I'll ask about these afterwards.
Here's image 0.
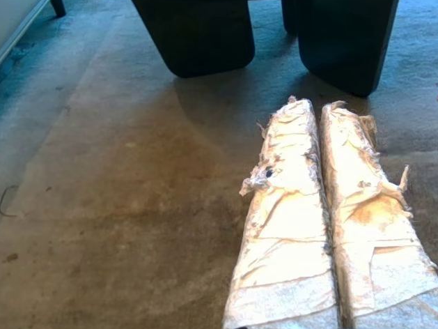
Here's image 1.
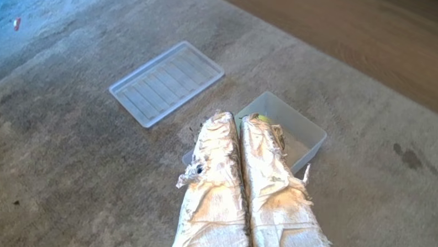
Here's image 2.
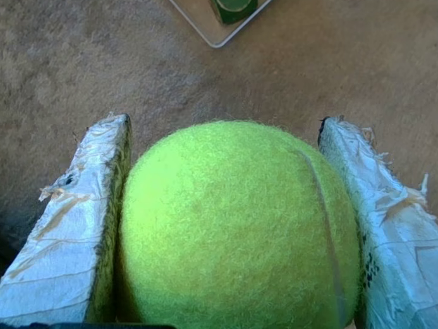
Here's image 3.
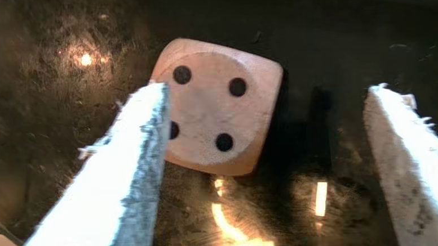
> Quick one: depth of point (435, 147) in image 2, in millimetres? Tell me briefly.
That's 586 mm.
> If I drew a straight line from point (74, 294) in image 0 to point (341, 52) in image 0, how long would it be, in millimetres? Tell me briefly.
My estimate is 774 mm.
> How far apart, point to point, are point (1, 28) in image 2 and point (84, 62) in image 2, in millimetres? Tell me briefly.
That's roughly 123 mm.
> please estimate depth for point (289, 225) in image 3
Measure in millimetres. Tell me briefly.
Roughly 196 mm.
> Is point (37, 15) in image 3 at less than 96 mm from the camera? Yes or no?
no
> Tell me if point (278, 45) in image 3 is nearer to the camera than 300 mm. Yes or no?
yes
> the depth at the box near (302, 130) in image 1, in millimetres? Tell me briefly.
Its depth is about 825 mm.
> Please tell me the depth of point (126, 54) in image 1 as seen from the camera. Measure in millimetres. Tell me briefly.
1069 mm.
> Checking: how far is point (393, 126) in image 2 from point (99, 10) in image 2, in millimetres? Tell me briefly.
Roughly 435 mm.
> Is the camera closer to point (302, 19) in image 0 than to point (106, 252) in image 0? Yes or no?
no
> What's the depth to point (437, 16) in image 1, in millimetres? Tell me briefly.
About 1104 mm from the camera.
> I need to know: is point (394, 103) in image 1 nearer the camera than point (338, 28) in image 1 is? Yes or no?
yes
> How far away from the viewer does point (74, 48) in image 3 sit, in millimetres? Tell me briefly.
202 mm or so.
